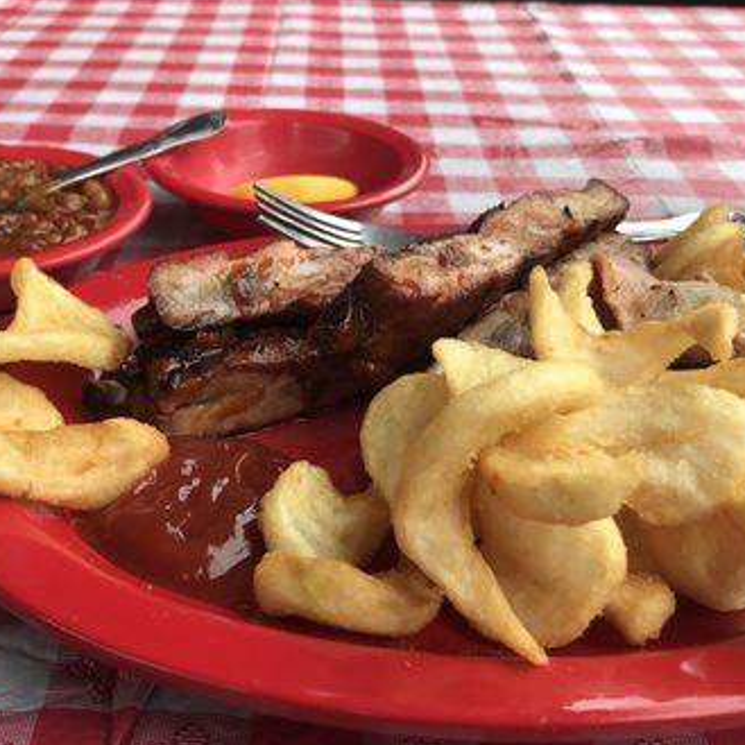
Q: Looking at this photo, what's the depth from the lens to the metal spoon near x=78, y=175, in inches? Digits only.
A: 24.7
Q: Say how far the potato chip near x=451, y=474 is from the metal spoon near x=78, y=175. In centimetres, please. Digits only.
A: 27.4
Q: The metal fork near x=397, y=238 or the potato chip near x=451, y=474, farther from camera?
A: metal fork
